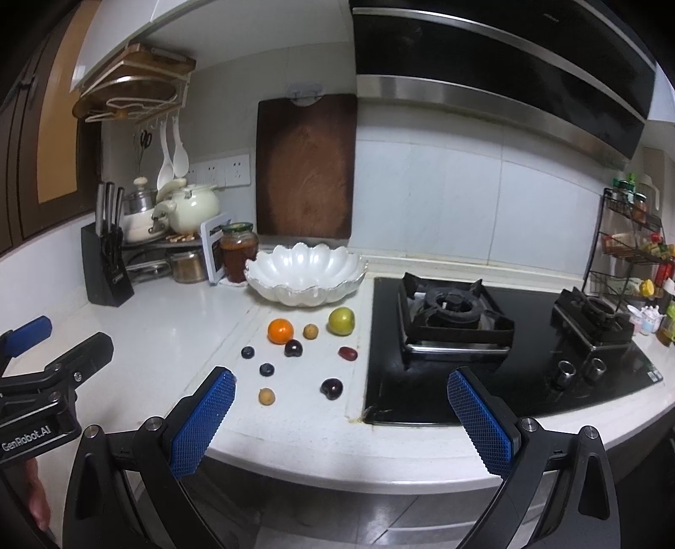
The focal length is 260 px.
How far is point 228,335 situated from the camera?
450 millimetres

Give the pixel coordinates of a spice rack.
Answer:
(633, 254)

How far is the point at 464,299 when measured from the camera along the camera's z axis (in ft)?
1.591

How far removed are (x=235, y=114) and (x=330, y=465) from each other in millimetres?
838

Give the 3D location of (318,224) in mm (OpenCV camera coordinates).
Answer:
(-59, -174, 676)

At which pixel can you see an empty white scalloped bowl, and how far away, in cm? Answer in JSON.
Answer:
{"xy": [306, 275], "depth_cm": 67.9}

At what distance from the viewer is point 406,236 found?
2.264 feet

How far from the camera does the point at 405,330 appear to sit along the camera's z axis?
42.4 cm

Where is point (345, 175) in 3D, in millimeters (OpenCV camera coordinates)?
(12, -287, 611)

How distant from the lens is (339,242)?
2.370 feet

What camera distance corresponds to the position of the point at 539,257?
64.2 cm

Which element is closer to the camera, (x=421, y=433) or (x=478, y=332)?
(x=421, y=433)

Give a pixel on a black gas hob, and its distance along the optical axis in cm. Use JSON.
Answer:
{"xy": [485, 334], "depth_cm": 38.4}

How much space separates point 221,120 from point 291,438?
0.811 meters

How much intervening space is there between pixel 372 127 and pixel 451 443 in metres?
0.682

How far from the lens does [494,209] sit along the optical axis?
0.612 metres

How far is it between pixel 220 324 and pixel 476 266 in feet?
2.228

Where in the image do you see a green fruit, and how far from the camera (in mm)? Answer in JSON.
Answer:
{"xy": [341, 321], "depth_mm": 441}

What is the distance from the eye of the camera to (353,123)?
549mm

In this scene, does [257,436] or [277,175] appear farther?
[277,175]

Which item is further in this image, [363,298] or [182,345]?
[363,298]
